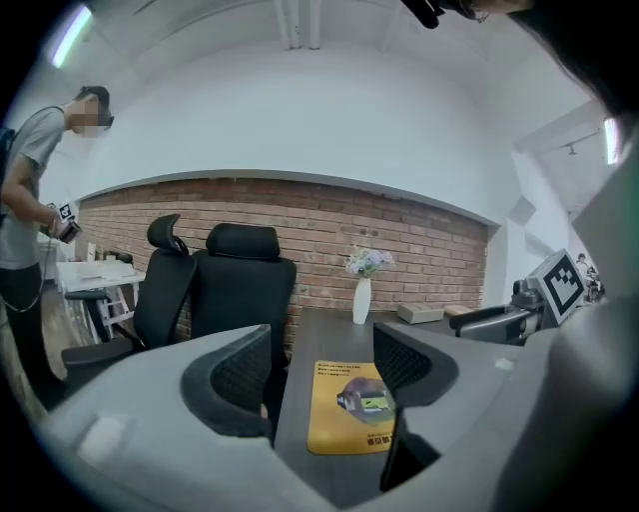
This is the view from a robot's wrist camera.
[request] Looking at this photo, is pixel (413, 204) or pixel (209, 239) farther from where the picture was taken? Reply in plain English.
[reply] Farther: pixel (413, 204)
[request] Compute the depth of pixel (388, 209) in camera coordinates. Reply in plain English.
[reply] It's roughly 820 millimeters from the lens.
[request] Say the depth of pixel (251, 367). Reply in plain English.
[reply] About 63 millimeters.
